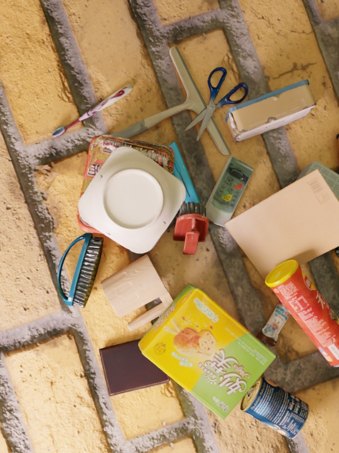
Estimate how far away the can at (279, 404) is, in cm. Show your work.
Edge pixels: (248, 391), (303, 425)
Physical size across the view ≈ 12.3 cm
Size in pixels = √((303 − 248)² + (425 − 391)²) = 65 px
Focal length ≈ 580 px
Depth = focal length × physical size ÷ size in pixels = 580 × 12.3 ÷ 65 = 109.8 cm
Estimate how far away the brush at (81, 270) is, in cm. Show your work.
Edge pixels: (89, 233), (68, 305)
Physical size across the view ≈ 14.4 cm
Size in pixels = √((89 − 68)² + (305 − 233)²) = 75 px
Depth = focal length × physical size ÷ size in pixels = 580 × 14.4 ÷ 75 = 111.4 cm
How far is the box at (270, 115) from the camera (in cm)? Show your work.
Edge pixels: (228, 126), (312, 94)
Physical size across the view ≈ 17.6 cm
Size in pixels = √((312 − 228)² + (126 − 94)²) = 90 px
Depth = focal length × physical size ÷ size in pixels = 580 × 17.6 ÷ 90 = 113.4 cm
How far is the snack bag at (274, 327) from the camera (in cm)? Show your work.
Edge pixels: (285, 307), (264, 343)
Physical size across the view ≈ 8.2 cm
Size in pixels = √((285 − 264)² + (343 − 307)²) = 42 px
Depth = focal length × physical size ÷ size in pixels = 580 × 8.2 ÷ 42 = 113.2 cm
